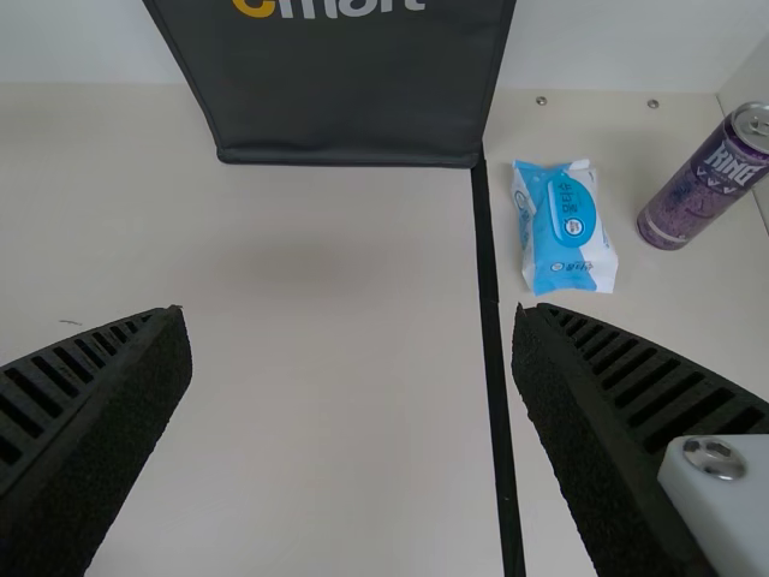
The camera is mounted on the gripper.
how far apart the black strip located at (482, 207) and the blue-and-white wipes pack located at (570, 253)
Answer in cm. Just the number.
11.5
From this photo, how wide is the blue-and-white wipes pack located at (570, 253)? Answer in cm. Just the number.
7.4
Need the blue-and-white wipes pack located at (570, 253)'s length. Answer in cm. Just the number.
12.5
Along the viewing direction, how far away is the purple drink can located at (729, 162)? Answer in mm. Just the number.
380
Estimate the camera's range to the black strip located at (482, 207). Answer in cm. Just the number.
51.6
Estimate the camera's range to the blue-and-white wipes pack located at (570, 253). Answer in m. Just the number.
0.441
